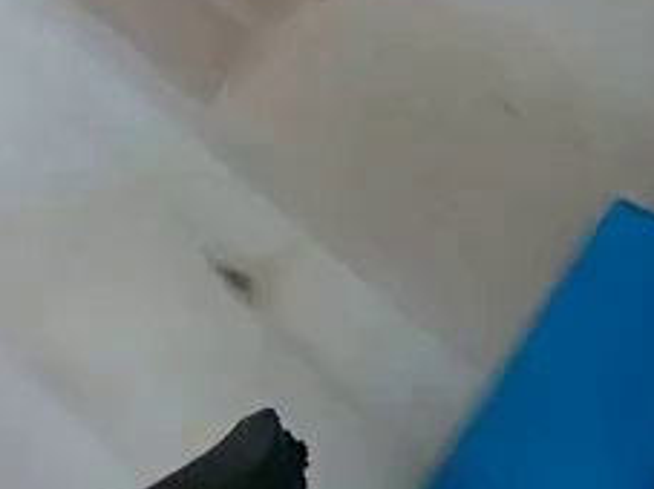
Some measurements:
From the surface at 102,326, how far is the surface at 583,50? Tell me briefly.
Best guess: 0.088 m.
From the surface at 18,119, how far is the surface at 352,412? Tell me briefly.
Best guess: 0.084 m.
From the surface at 482,225, how far is the surface at 306,179? Tell me briefly.
Best guess: 0.030 m.
How far off is the surface at 482,225 from whoever took this picture? Answer in a sentence.
That's 0.136 m.
Identify whichever of the surface at 102,326 and the surface at 352,412 lies farther from the camera. Answer in a sentence.
I'd go with the surface at 102,326.
Compute the depth of the surface at 306,179 in camera coordinates. Tell me briefly.
Approximately 0.150 m.
The surface at 18,119 is further than the surface at 583,50 by how much? Answer in a sentence.
It's 0.038 m deeper.
From the camera, how far is the surface at 306,358? Answer in a sentence.
It's 0.141 m away.
